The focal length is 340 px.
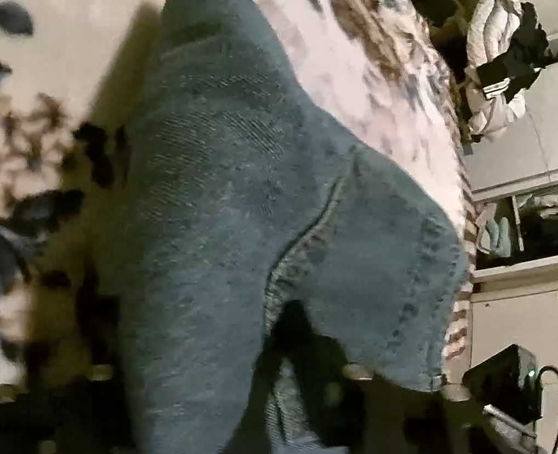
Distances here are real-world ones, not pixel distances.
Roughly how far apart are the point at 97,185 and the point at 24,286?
46mm

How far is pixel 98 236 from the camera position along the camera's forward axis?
10.9 cm

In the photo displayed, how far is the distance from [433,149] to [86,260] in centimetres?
34.6

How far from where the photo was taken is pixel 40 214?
93mm

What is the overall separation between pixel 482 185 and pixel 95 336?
8.572 ft

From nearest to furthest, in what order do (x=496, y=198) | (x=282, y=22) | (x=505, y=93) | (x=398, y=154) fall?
(x=282, y=22)
(x=398, y=154)
(x=505, y=93)
(x=496, y=198)

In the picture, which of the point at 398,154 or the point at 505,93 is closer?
the point at 398,154

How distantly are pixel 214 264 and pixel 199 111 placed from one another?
0.146 ft

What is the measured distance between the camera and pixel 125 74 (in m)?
0.12

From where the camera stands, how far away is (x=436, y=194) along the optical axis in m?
0.32

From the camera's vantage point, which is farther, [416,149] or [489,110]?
[489,110]

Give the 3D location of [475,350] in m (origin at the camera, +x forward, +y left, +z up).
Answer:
(2.420, -1.746, -1.054)

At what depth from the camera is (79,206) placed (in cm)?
10.4

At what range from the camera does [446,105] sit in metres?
0.47

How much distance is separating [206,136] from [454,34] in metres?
2.04

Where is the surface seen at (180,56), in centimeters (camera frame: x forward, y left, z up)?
(10.1, 3.2, 5.9)

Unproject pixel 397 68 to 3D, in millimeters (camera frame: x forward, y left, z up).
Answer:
(301, -126, 157)

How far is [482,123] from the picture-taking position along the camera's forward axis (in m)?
1.45

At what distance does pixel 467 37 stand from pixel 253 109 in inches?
72.63

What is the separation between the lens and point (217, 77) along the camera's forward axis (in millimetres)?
98

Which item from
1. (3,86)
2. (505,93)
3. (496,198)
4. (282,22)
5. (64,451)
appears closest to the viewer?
(64,451)

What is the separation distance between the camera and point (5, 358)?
74mm

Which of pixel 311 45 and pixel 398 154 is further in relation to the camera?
pixel 398 154
